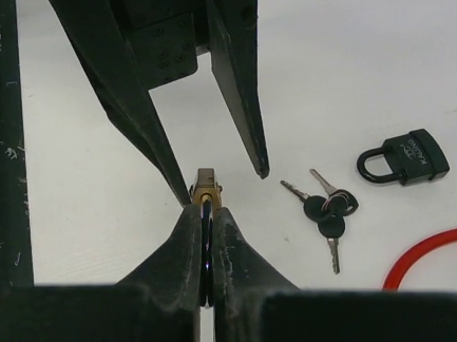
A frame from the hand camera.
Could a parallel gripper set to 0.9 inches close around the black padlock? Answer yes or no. No
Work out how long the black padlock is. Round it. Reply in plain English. 3 inches.
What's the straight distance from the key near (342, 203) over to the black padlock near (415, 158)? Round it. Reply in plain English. approx 4 inches
